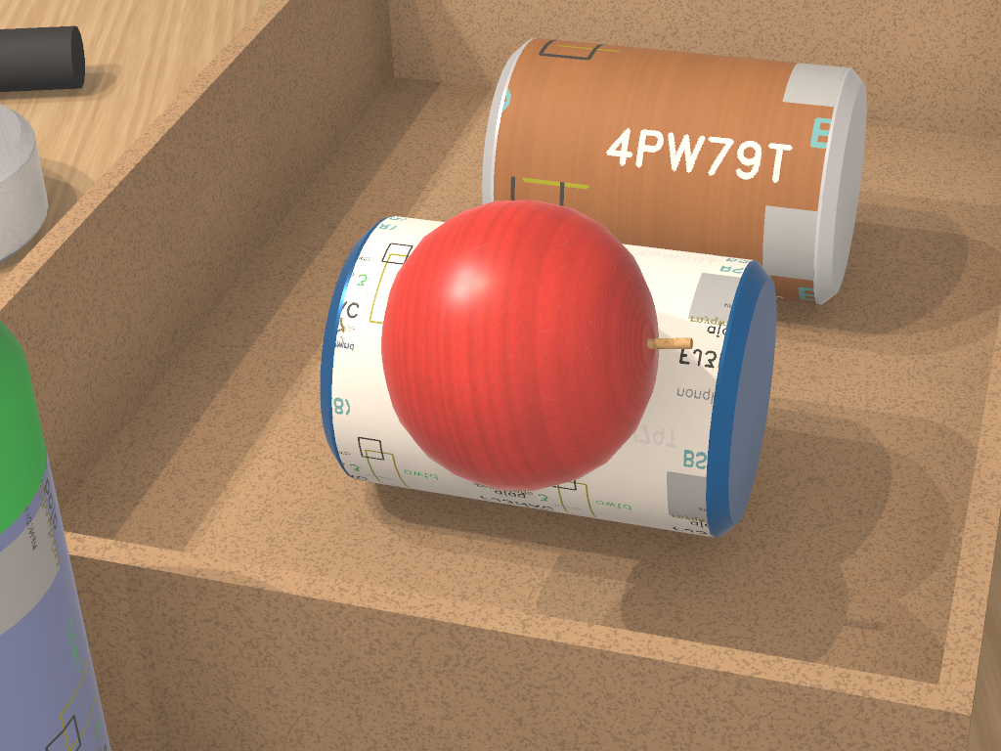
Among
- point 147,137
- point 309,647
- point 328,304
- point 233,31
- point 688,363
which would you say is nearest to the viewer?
point 309,647

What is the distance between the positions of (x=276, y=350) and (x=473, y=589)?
0.434ft

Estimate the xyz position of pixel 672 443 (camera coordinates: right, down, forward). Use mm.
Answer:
(43, 17, 481)

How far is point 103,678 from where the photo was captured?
0.43 m

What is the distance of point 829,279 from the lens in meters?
0.59

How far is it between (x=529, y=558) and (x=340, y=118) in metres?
0.25

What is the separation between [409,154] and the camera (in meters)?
0.71

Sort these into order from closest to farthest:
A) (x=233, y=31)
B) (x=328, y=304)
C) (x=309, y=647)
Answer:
(x=309, y=647), (x=328, y=304), (x=233, y=31)

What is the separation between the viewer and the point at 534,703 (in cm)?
39.8

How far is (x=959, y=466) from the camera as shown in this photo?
1.785ft

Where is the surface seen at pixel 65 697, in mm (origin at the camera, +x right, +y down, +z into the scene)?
(-86, 63, 379)

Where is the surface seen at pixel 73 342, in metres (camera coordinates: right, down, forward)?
(-0.119, -0.009, 0.536)

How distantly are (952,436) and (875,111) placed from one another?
0.19 m

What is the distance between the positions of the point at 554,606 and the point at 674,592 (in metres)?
0.03

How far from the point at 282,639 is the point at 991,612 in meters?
0.20

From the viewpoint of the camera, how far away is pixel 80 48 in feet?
2.52

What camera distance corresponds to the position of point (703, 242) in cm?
58.5

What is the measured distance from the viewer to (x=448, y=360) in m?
0.42

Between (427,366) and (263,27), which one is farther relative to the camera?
(263,27)

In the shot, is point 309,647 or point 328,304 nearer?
point 309,647

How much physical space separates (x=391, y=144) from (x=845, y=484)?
0.826 ft

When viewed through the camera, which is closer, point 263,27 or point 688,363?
point 688,363

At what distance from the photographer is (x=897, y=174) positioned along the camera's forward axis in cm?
68.3
